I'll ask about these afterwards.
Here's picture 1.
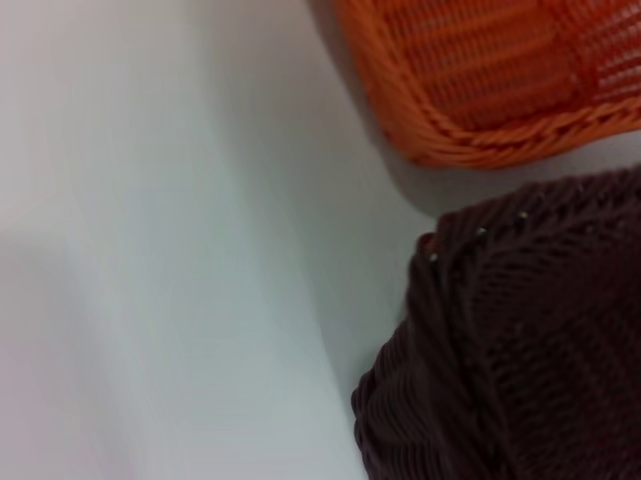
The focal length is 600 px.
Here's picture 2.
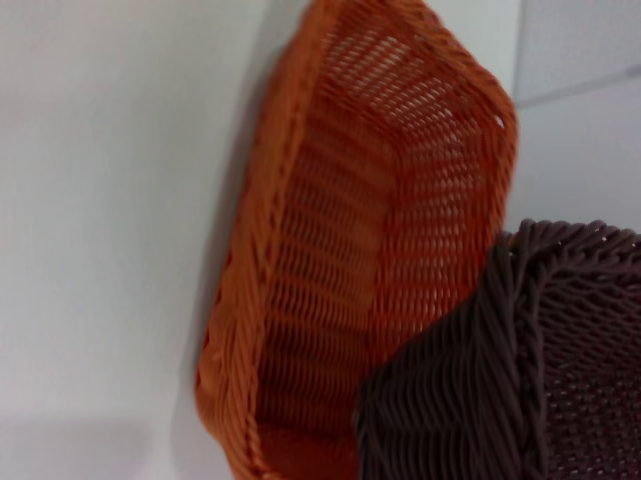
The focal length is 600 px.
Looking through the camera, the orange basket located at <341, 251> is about 43 centimetres away.
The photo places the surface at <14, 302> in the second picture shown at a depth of 28 centimetres.
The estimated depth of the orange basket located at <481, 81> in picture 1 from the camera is 36 centimetres.
